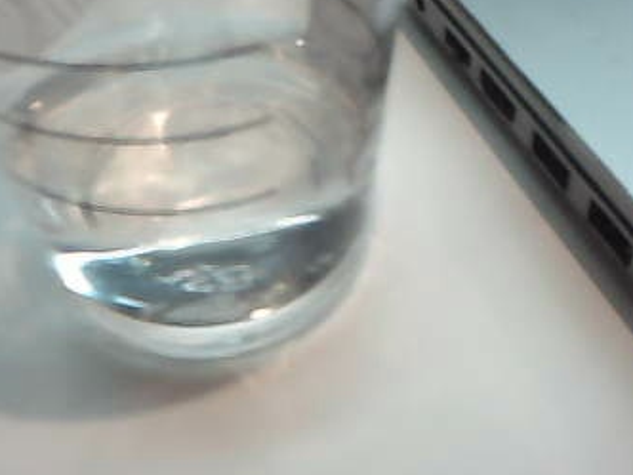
| the point at (534, 292) z-depth | 17 cm. |
| spatial distance the point at (460, 374) to the point at (105, 378) | 6 cm. |
| range delta the point at (538, 94) minus the point at (199, 433) | 3 cm. |
| the point at (504, 334) depth estimate | 16 cm. |
| camera-to-point at (105, 378) distance | 16 cm. |
